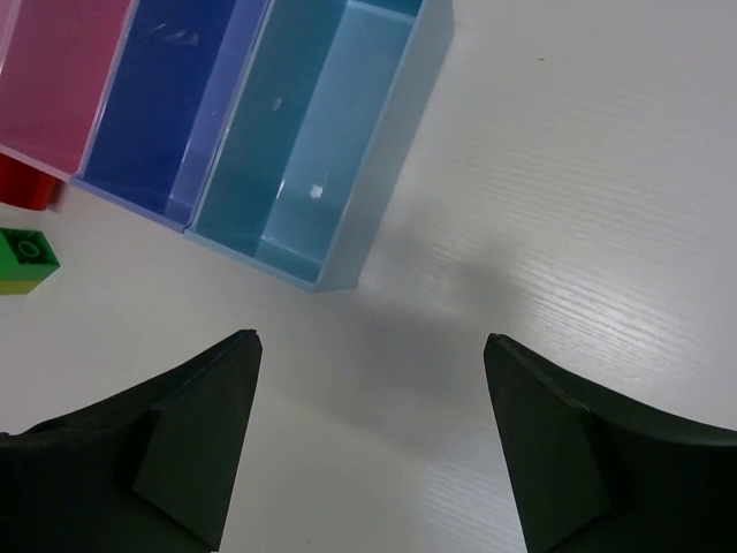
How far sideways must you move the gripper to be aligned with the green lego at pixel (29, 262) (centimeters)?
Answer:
left by 24.0
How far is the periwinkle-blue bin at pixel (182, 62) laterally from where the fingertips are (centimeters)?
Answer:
left by 11.2
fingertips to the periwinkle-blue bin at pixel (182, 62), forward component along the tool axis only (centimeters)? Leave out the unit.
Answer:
19.7
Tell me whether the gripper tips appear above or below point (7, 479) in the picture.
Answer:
above
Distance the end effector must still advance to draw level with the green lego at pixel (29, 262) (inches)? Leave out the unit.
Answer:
5.4
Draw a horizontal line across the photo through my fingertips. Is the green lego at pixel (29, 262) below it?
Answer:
no
